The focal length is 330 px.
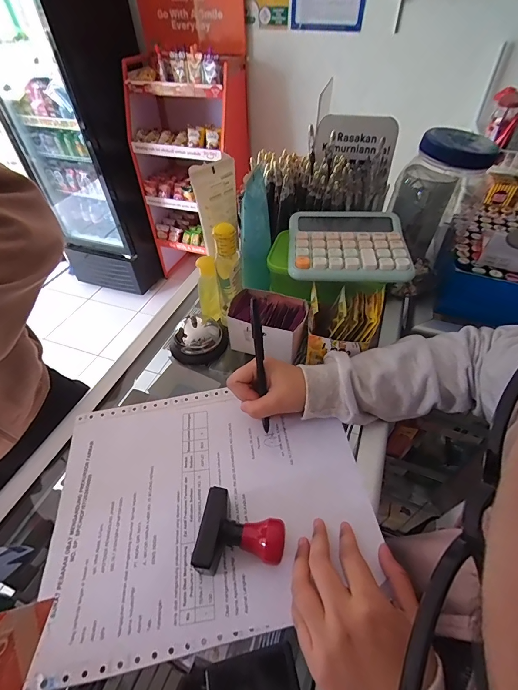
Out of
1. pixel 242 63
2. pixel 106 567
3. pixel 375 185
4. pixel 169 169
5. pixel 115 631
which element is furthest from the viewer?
pixel 169 169

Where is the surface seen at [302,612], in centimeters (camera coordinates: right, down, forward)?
(3.3, 20.2, 24.9)

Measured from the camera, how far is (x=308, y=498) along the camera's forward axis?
331 mm

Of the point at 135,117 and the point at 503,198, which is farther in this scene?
the point at 135,117

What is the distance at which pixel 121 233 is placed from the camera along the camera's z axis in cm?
190.5

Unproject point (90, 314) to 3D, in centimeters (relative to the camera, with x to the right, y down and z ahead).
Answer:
(-105.8, -19.0, 207.0)

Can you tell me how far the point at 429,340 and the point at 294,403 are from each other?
0.18 metres

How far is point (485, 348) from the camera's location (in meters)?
0.36

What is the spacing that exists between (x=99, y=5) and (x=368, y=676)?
227.3cm

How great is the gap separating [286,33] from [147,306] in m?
1.61

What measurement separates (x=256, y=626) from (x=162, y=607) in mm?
78

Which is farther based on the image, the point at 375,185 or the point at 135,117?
the point at 135,117

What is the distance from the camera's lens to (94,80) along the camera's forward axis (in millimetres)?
1542

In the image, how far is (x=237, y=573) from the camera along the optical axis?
28.8cm

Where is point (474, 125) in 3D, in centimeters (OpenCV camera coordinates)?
(100.0, -101.6, 153.0)

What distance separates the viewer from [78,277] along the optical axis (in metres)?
2.20

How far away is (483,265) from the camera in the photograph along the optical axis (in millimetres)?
468

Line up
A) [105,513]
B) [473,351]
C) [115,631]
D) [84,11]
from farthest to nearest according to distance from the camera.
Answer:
[84,11] > [473,351] > [105,513] > [115,631]

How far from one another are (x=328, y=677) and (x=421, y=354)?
296 mm

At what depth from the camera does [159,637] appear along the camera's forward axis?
260 millimetres

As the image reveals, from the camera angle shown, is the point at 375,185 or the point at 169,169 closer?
the point at 375,185

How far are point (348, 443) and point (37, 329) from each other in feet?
6.97

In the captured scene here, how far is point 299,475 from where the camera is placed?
1.133ft
